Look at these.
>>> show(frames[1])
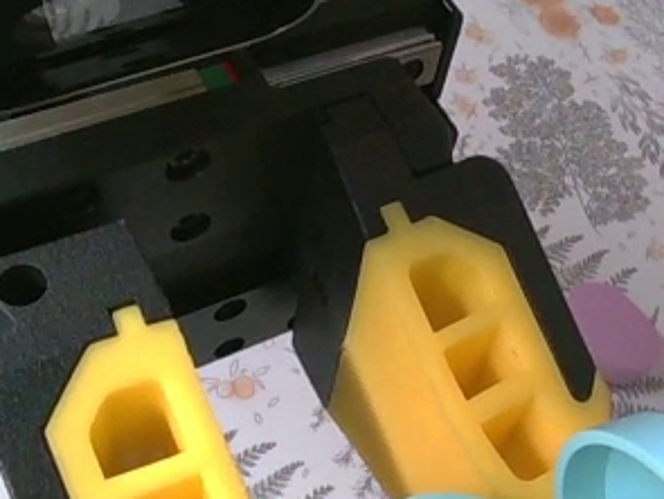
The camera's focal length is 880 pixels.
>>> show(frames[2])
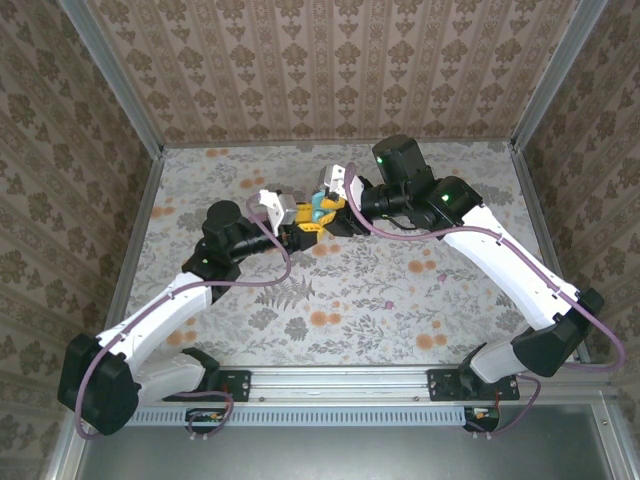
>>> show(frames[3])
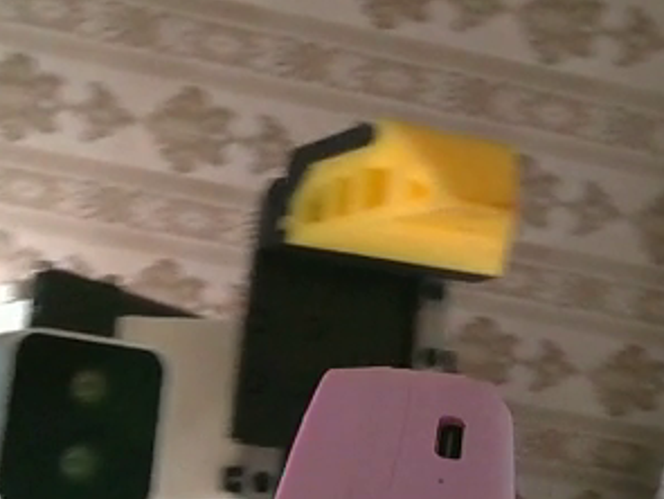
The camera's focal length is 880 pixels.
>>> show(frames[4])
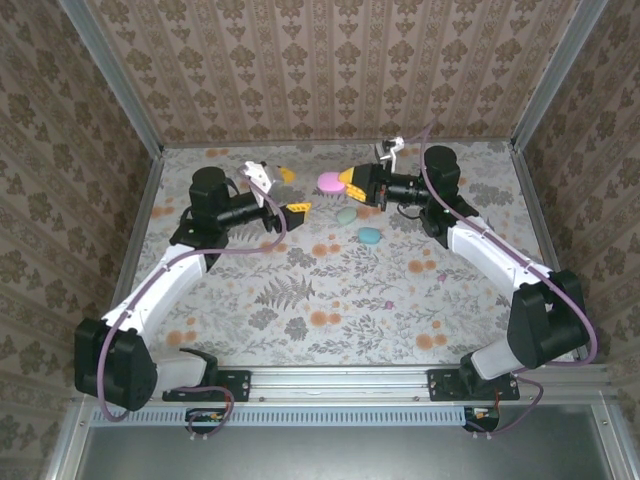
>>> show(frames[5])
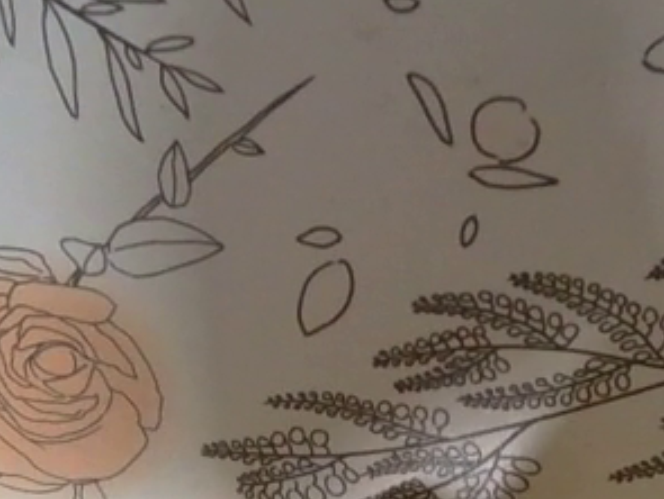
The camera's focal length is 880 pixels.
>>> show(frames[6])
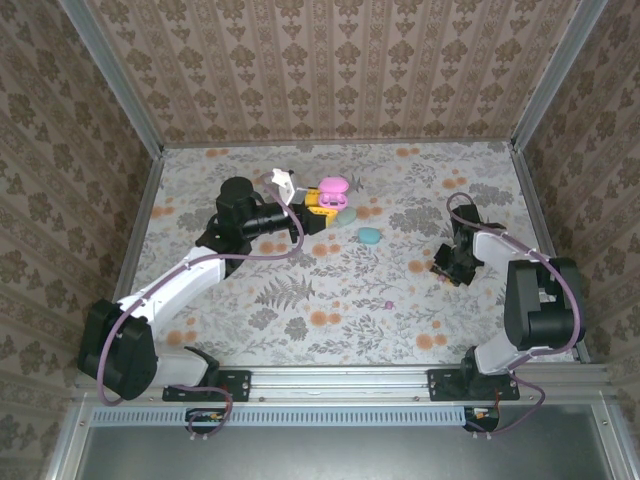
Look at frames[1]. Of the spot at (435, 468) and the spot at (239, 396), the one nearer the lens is the spot at (435, 468).
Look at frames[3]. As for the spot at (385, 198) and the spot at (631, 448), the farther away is the spot at (631, 448).
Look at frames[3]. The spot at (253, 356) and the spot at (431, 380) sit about 136 millimetres from each other.
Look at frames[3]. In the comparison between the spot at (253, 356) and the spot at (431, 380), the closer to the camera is the spot at (431, 380).
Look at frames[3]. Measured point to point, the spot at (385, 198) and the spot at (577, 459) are 648 millimetres apart.
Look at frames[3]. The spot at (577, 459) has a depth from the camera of 778 millimetres.
